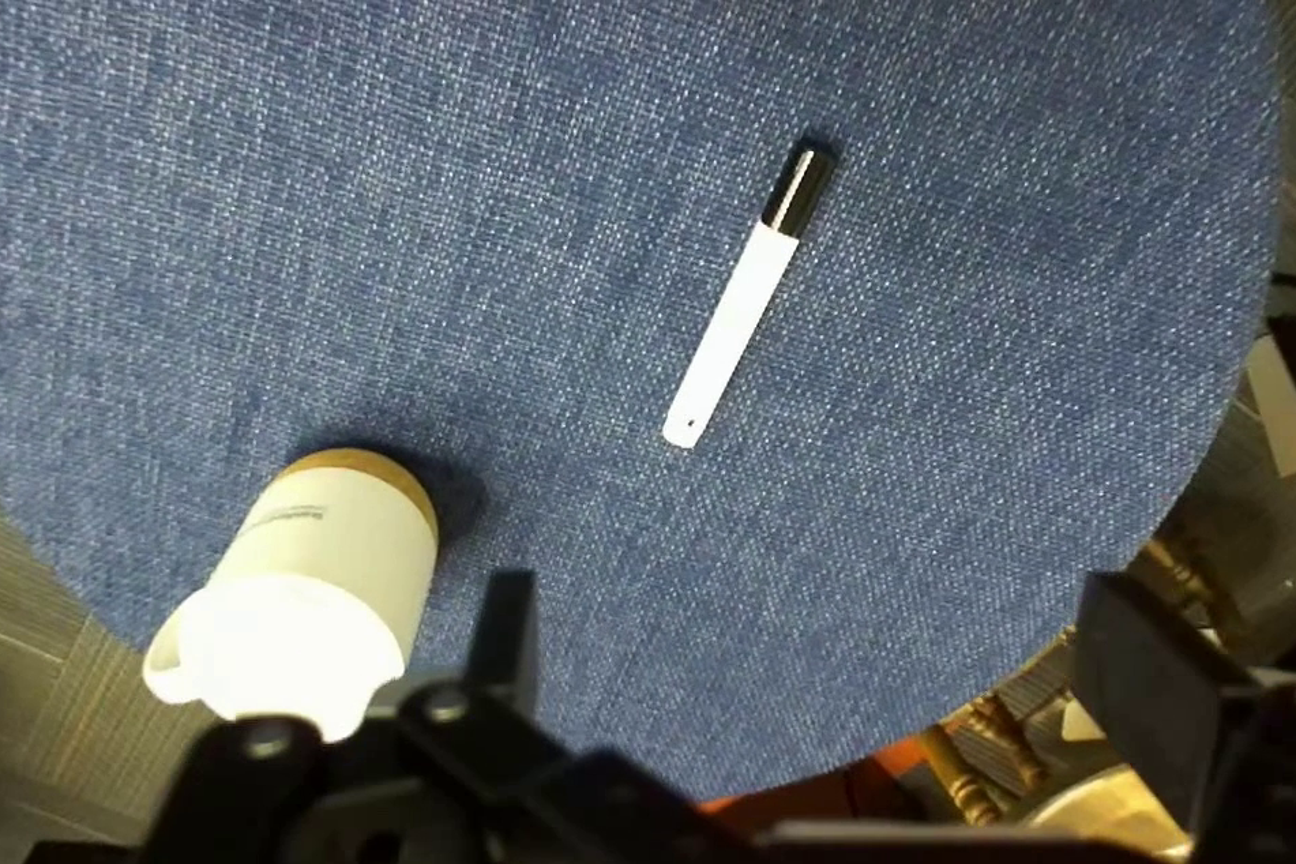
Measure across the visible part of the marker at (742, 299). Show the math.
Physical size ≈ 13.9 cm
Opposite edges: (671, 443), (820, 146)
Apparent size = √((820 − 671)² + (443 − 146)²) = 332 px
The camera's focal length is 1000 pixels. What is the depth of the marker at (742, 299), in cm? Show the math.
Depth = focal length × physical size ÷ apparent size = 1000 × 13.9 ÷ 332 = 41.9 cm
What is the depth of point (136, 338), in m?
0.44
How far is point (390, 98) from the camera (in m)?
0.39
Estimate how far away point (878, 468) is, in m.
0.47
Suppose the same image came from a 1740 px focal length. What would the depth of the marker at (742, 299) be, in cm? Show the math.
Depth = focal length × physical size ÷ apparent size = 1740 × 13.9 ÷ 332 = 72.8 cm
